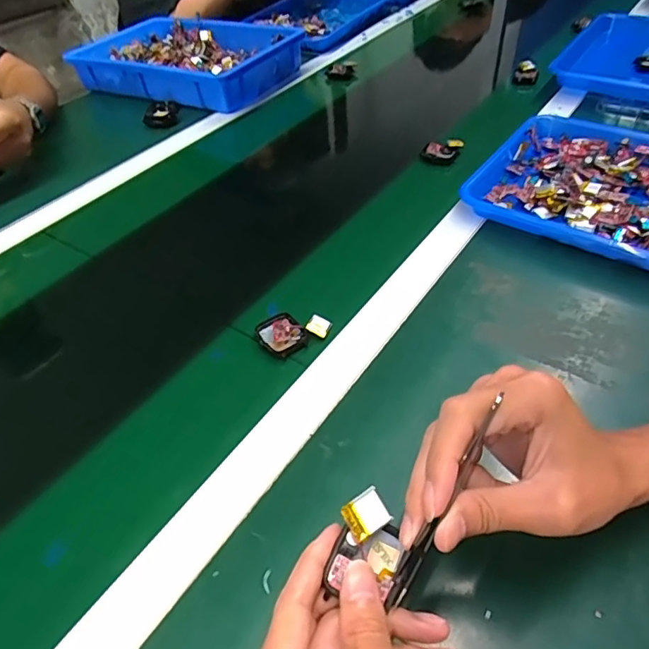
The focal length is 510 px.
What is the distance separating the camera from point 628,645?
0.28m

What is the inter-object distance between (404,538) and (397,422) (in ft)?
0.48

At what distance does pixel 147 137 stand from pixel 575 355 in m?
0.64

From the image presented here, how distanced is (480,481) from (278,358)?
21.5cm

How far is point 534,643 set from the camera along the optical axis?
0.28 m

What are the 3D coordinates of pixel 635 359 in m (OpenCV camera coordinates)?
(0.253, 0.028, 0.415)

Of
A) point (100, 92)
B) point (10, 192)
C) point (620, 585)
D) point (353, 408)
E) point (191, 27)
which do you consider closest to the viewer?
point (620, 585)

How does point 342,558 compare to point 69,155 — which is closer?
point 342,558

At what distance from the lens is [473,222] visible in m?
0.56

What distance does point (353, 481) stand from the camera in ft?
1.17

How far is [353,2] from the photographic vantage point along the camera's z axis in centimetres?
117.4

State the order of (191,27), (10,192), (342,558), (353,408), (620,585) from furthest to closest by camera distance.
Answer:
(191,27), (10,192), (353,408), (620,585), (342,558)

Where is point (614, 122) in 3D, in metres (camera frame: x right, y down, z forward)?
(0.403, -0.281, 0.711)

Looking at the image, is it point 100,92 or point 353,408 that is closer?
point 353,408

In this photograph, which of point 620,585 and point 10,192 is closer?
point 620,585

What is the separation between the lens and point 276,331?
1.490 ft

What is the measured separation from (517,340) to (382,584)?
0.836 feet

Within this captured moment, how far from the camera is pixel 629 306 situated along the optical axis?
1.539ft

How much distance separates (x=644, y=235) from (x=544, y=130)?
0.23 m

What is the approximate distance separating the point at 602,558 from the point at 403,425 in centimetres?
15.0

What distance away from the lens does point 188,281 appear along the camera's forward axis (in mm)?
1587

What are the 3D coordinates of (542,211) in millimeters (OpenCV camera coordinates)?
(238, -123, 558)

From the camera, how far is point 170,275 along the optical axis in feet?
5.09
